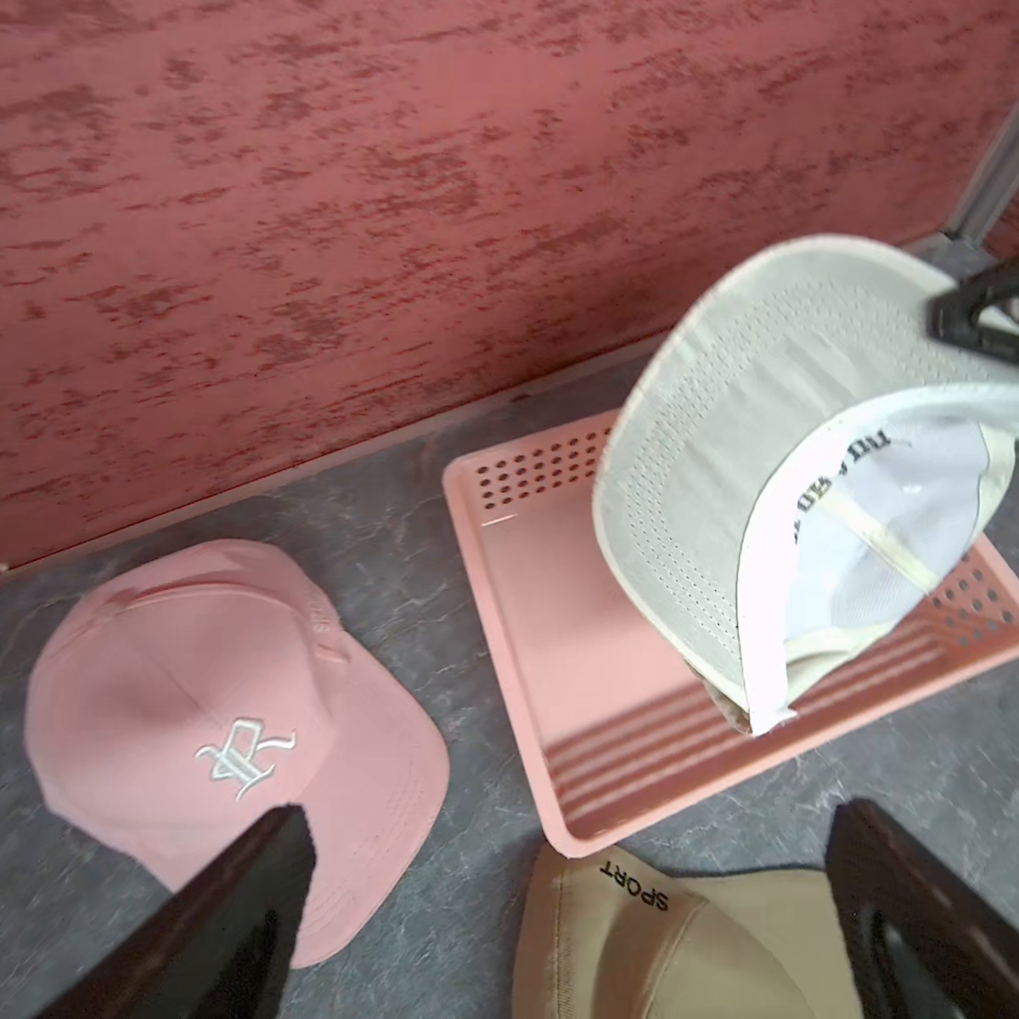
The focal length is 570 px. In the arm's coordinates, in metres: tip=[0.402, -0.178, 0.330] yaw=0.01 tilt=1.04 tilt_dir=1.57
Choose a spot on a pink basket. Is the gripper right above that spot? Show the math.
Pink basket: pixel (582, 837)
Where the gripper would land: (563, 877)
Offset right in the picture ≈ 0.010 m
Offset up in the picture ≈ 0.016 m
Picture right, in the arm's axes = (cos(yaw), sin(yaw)) = (cos(0.01), sin(0.01)) = (1.000, 0.010)
Picture up, in the arm's axes = (-sin(yaw), cos(yaw)) = (-0.010, 1.000)
Move = offset right * picture right + offset up * picture up = 0.010 * (1.000, 0.010) + 0.016 * (-0.010, 1.000) = (0.010, 0.016) m
Target = tip + move = (0.402, -0.178) + (0.010, 0.016) = (0.412, -0.162) m
Length of the move = sqrt(0.010^2 + 0.016^2) = 0.019 m
Lined up (within 0.02 m)? 0.019 < 0.02, so yes
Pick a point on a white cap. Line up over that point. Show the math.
White cap: pixel (774, 493)
Where the gripper would land: (563, 877)
Offset right in the picture ≈ 0.092 m
Offset up in the picture ≈ 0.133 m
Picture right, in the arm's axes = (cos(yaw), sin(yaw)) = (cos(0.01), sin(0.01)) = (1.000, 0.010)
Picture up, in the arm's axes = (-sin(yaw), cos(yaw)) = (-0.010, 1.000)
Move = offset right * picture right + offset up * picture up = 0.092 * (1.000, 0.010) + 0.133 * (-0.010, 1.000) = (0.091, 0.134) m
Target = tip + move = (0.402, -0.178) + (0.091, 0.134) = (0.493, -0.044) m
Length of the move = sqrt(0.091^2 + 0.134^2) = 0.162 m
Already lined up (within 0.02 m)? 0.162 >= 0.02, so no
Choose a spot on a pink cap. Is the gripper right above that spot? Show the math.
Pink cap: pixel (220, 689)
Where the gripper would land: (563, 877)
Offset right in the picture ≈ -0.195 m
Offset up in the picture ≈ 0.084 m
Picture right, in the arm's axes = (cos(yaw), sin(yaw)) = (cos(0.01), sin(0.01)) = (1.000, 0.010)
Picture up, in the arm's axes = (-sin(yaw), cos(yaw)) = (-0.010, 1.000)
Move = offset right * picture right + offset up * picture up = -0.195 * (1.000, 0.010) + 0.084 * (-0.010, 1.000) = (-0.196, 0.082) m
Target = tip + move = (0.402, -0.178) + (-0.196, 0.082) = (0.206, -0.096) m
Length of the move = sqrt((-0.196)^2 + 0.082^2) = 0.212 m
Lined up (within 0.02 m)? 0.212 >= 0.02, so no
